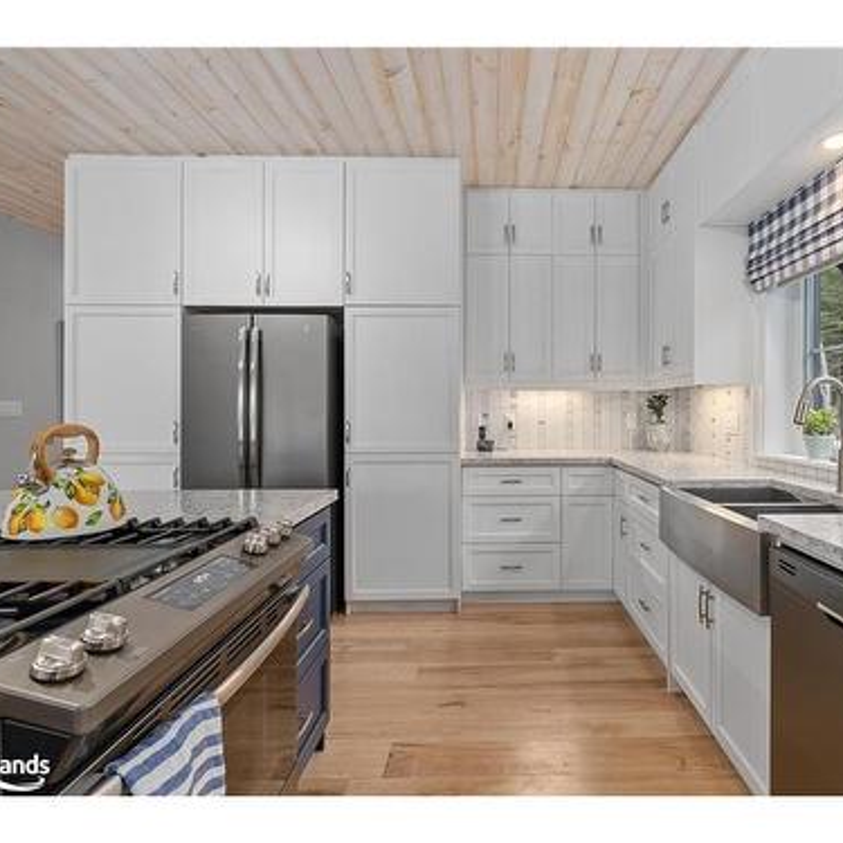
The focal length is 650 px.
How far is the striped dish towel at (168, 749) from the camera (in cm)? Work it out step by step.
Opposite edges: (109, 769), (226, 769)
Real size: about 15.2 cm
Size in the image = 226 - 109 = 117 px
Depth = focal length * real size / size in the image = 650 * 15.2 / 117 = 84.4 cm
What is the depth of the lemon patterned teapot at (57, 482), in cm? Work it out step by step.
Opposite edges: (4, 514), (128, 513)
Real size: about 27.4 cm
Size in the image = sqrt((128 - 4)^2 + (514 - 513)^2) = 124 px
Depth = focal length * real size / size in the image = 650 * 27.4 / 124 = 143.6 cm
